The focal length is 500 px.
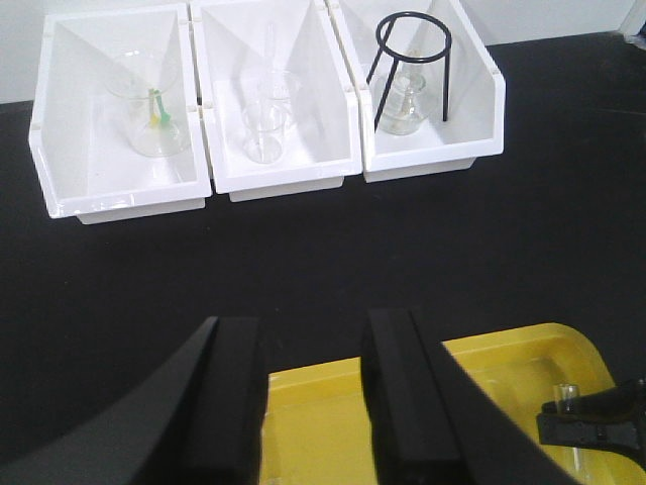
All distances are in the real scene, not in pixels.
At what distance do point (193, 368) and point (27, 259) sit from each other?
0.515 metres

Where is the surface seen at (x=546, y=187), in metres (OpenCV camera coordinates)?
(0.276, -0.040, 0.595)

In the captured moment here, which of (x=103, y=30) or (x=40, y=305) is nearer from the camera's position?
(x=40, y=305)

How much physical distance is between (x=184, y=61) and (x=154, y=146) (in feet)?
0.377

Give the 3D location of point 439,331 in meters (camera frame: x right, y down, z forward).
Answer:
(0.123, 0.108, 0.487)

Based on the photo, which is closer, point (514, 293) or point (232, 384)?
point (232, 384)

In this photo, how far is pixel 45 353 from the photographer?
1.543ft

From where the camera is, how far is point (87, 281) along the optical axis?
511 mm

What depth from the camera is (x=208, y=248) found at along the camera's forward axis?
535 mm

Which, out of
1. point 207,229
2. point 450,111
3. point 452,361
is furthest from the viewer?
point 450,111

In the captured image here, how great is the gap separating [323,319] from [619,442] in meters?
0.257

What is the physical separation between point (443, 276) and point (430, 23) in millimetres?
281

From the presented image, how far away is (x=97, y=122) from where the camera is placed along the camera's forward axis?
0.605 m

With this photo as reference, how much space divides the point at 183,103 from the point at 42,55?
0.158 m

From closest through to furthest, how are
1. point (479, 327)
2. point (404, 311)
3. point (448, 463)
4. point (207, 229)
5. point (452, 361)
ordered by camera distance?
point (448, 463), point (452, 361), point (404, 311), point (479, 327), point (207, 229)

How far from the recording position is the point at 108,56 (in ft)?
1.971

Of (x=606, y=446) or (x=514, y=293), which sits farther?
(x=514, y=293)

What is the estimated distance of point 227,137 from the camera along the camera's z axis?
59.9 cm

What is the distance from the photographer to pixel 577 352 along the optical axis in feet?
1.488

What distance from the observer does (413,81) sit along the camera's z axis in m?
0.592

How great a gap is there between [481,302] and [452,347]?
0.268 ft

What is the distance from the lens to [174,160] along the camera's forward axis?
1.903 ft

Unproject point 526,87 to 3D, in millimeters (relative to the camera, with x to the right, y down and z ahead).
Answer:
(292, -184, 690)
